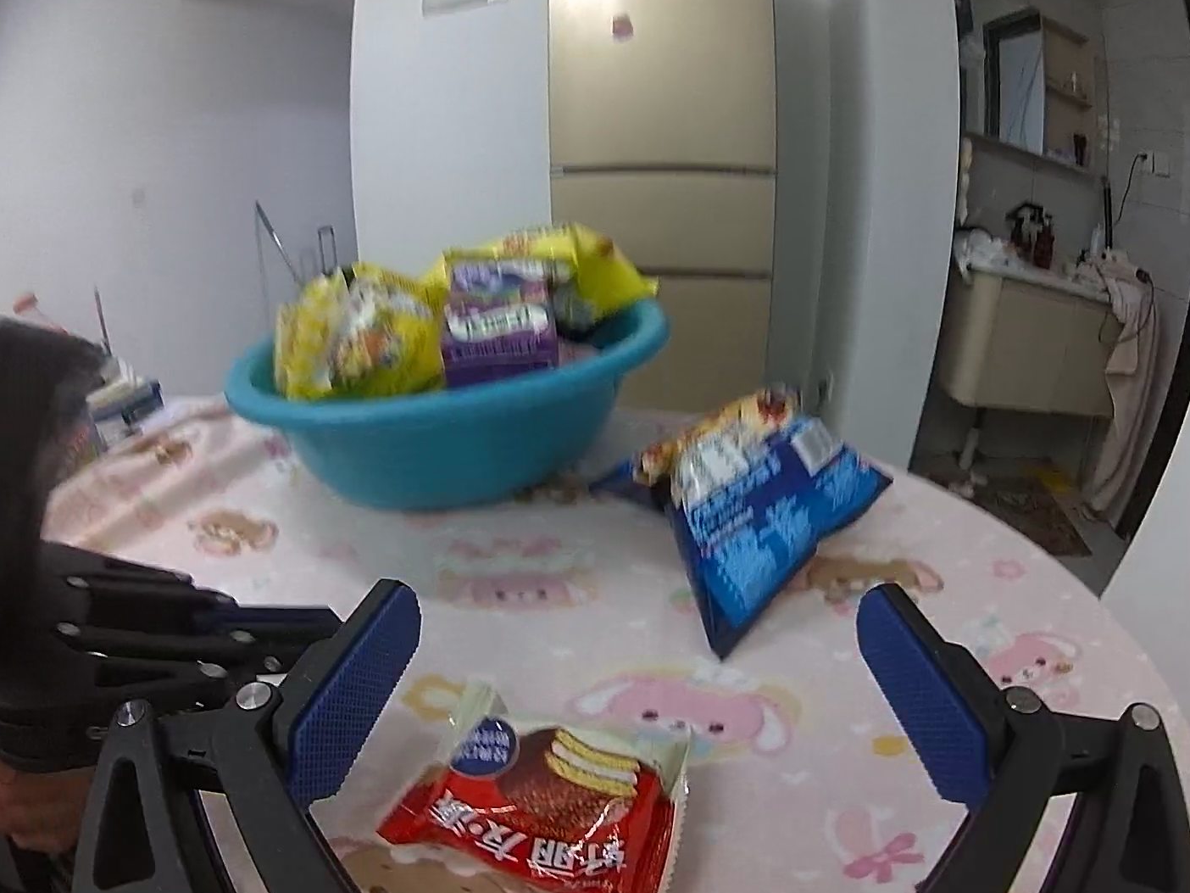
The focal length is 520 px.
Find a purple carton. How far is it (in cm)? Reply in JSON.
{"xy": [492, 336], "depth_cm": 26.9}
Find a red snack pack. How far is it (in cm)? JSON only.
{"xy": [577, 811], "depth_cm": 13.0}
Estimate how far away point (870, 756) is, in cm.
16.5
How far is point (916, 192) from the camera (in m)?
1.055
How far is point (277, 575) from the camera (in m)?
0.251
